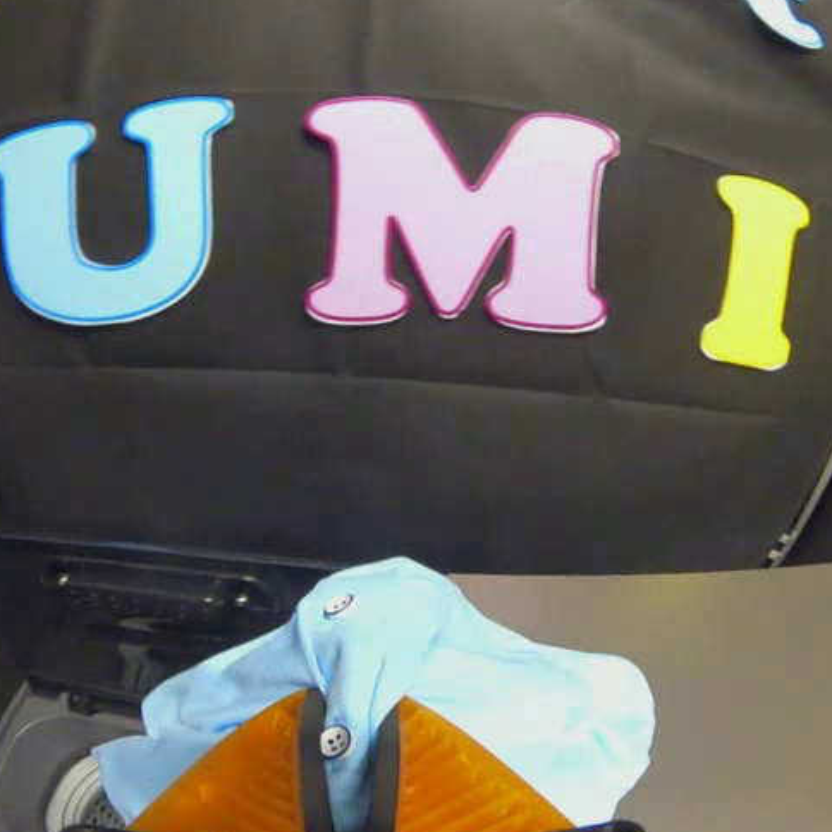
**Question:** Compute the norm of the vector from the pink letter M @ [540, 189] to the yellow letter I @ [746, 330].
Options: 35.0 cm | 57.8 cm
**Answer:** 35.0 cm

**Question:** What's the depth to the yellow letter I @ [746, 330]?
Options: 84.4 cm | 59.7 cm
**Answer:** 59.7 cm

